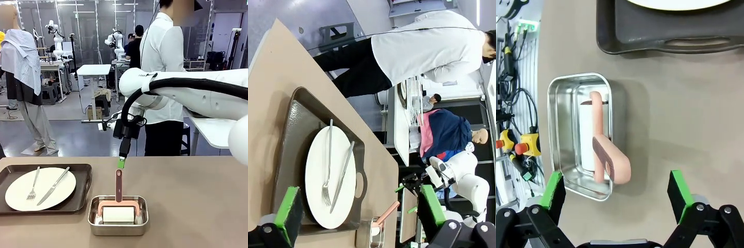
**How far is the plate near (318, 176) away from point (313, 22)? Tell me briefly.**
As the crow flies, the plate near (318, 176) to point (313, 22) is 83.3 inches.

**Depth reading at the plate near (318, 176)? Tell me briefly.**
From where the picture was taken, the plate near (318, 176) is about 18.0 inches away.

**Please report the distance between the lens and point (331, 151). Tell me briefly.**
The z-distance from the camera to point (331, 151) is 20.1 inches.

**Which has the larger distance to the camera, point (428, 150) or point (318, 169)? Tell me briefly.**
From the camera's viewpoint, the farther of point (428, 150) and point (318, 169) is point (428, 150).

